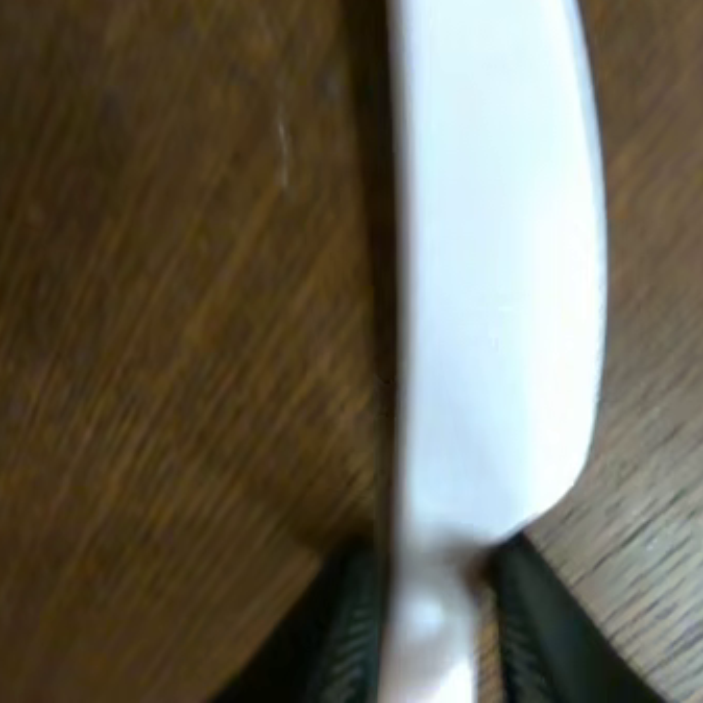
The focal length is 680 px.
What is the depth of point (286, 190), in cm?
7.4
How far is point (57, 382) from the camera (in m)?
0.089
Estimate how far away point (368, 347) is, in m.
0.082
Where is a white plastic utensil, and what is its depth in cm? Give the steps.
Pixel: (503, 240)
Edge pixels: (402, 326), (602, 329)
Size in pixels = √((602 - 402)² + (329 - 326)²) = 200 px
Physical size ≈ 2.3 cm
Distance = focal length · physical size / size in pixels = 680 · 2.3 / 200 = 7.8 cm
